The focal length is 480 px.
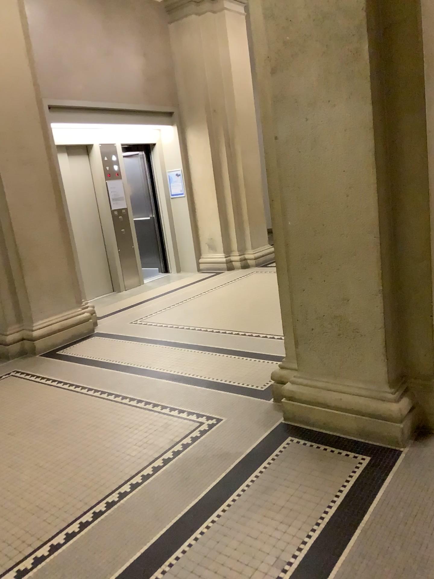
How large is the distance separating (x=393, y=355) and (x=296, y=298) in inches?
23.9

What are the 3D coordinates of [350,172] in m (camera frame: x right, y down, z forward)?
(0.66, -0.55, 2.36)

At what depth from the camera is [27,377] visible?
13.7 feet

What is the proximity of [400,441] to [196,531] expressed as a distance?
3.67 feet

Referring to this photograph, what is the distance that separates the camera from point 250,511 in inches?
82.9

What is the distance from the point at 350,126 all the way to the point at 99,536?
218cm

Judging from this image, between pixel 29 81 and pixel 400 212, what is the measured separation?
3906 mm

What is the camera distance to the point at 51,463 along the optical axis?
8.90 feet

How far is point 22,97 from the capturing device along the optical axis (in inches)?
183

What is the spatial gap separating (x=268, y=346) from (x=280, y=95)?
230cm

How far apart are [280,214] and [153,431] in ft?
4.96

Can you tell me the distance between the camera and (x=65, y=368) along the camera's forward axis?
425 cm

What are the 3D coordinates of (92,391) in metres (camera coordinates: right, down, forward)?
(-0.95, 0.83, 3.69)

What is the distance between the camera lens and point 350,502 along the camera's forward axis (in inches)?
82.0

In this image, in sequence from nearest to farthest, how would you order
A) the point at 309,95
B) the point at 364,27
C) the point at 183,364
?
the point at 364,27
the point at 309,95
the point at 183,364

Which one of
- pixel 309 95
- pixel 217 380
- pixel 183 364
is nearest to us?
pixel 309 95

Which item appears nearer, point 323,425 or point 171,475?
point 171,475

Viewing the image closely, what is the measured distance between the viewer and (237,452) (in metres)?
2.59

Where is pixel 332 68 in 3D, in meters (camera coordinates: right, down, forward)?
(0.56, -1.03, 2.29)

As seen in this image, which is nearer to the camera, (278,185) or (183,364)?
(278,185)

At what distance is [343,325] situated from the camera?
2.57 m

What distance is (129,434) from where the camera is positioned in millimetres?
2943
